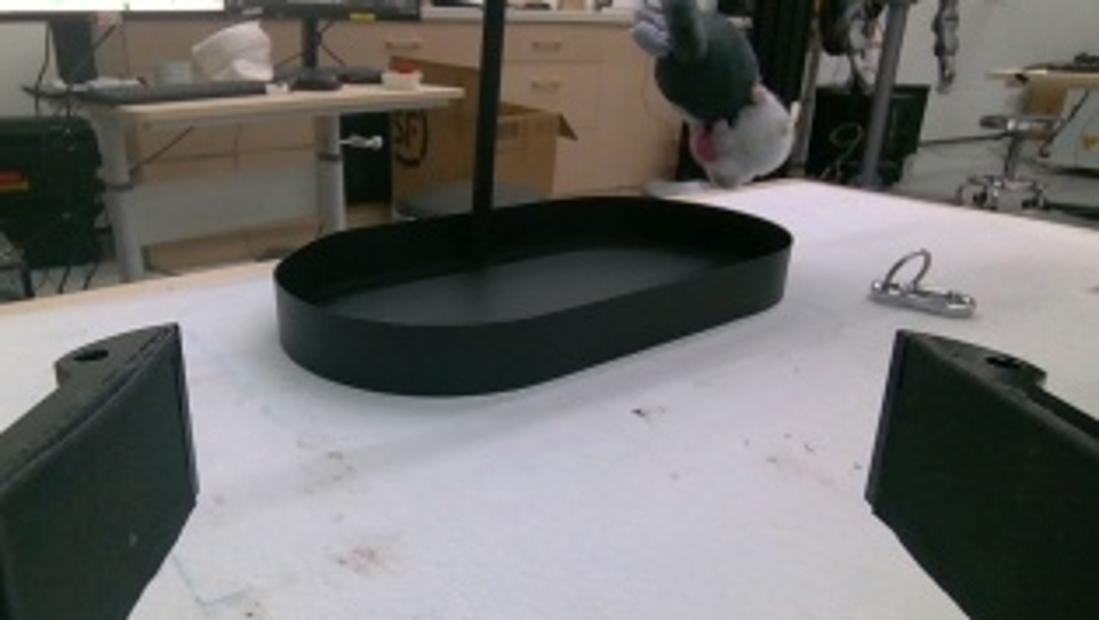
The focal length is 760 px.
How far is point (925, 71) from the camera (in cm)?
388.5
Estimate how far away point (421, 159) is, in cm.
250.1
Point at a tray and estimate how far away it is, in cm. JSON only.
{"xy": [474, 302], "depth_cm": 40.1}
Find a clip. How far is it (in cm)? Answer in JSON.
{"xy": [946, 302], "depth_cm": 39.5}
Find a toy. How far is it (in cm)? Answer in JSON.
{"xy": [694, 47], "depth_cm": 43.0}
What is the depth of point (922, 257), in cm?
48.8
